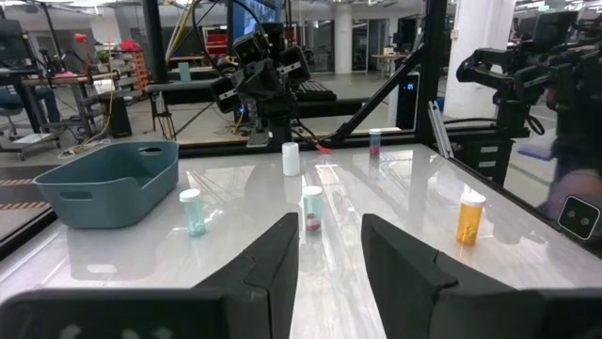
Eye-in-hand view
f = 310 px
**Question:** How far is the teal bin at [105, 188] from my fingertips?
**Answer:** Approx. 429 millimetres.

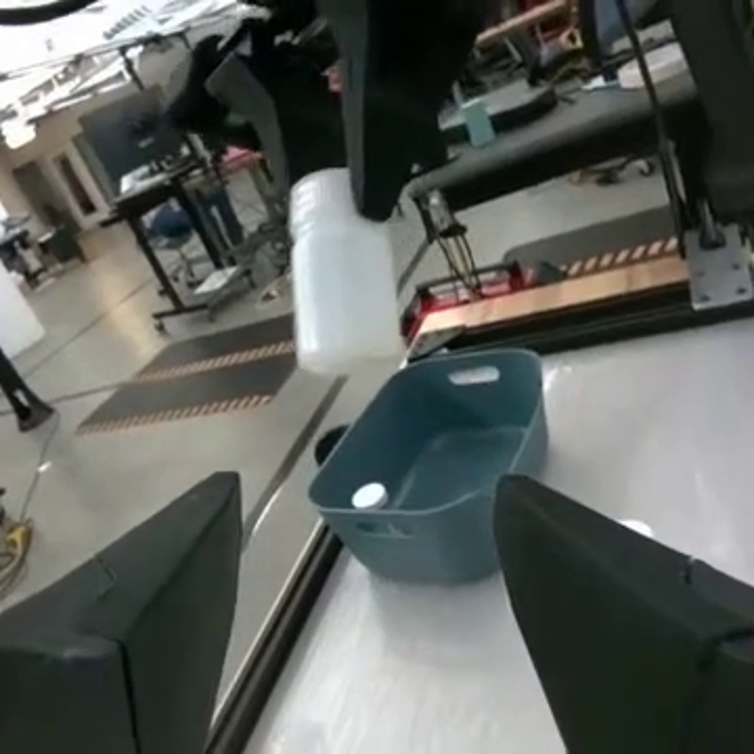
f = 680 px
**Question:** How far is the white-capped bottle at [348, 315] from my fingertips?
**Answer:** Approx. 105 millimetres.

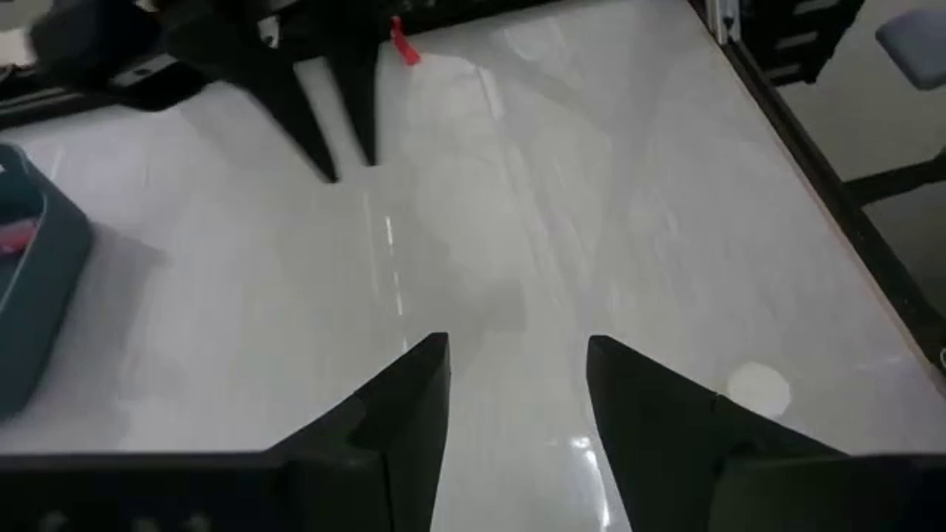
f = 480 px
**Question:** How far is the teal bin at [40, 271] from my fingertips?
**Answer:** Approx. 400 millimetres.

